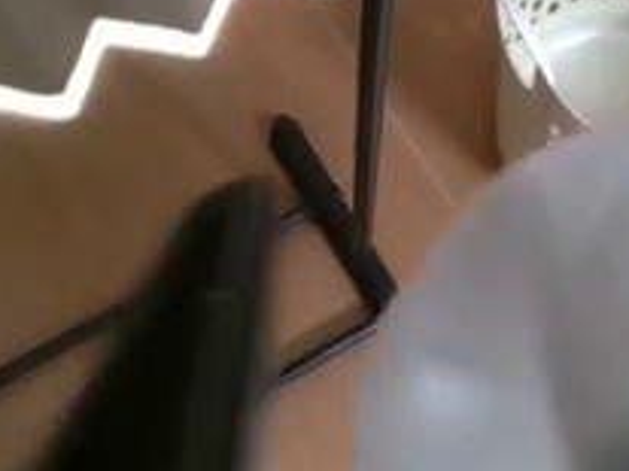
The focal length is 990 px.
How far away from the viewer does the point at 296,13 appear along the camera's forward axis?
1.35m

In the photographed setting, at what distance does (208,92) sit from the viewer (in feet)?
4.30

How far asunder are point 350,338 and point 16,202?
1.484 feet

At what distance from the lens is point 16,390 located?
1.18 m

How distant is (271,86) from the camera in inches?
51.70

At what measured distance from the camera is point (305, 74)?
131.8cm

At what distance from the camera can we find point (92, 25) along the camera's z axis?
1.28 m

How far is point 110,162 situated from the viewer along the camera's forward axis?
127.8 cm

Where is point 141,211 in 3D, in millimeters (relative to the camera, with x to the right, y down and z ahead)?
(-214, -31, 1254)

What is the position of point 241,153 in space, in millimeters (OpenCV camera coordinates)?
(-92, -105, 1278)

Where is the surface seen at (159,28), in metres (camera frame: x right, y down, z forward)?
(-0.198, -0.266, 1.293)

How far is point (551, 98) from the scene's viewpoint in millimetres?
923

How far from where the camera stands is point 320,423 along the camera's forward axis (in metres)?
1.15
